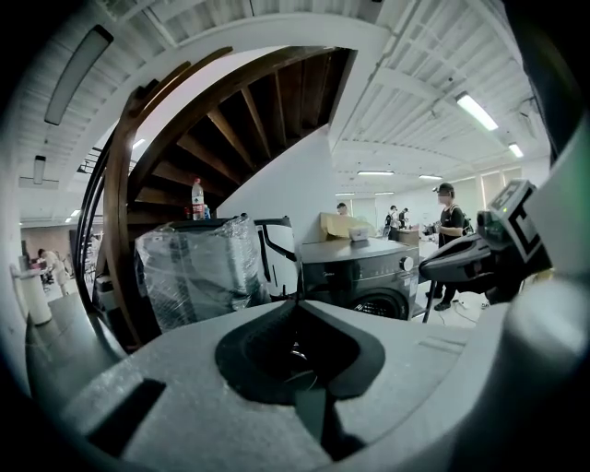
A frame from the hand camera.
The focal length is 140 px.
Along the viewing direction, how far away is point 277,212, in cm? I'd estimate 190.1 cm.
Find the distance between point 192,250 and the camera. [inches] Its depth is about 21.1 in.
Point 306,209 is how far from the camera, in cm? The depth is 193.2 cm.
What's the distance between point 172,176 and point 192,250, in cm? About 81.5 cm apart.
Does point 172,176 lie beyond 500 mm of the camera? yes
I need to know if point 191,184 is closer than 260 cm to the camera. yes
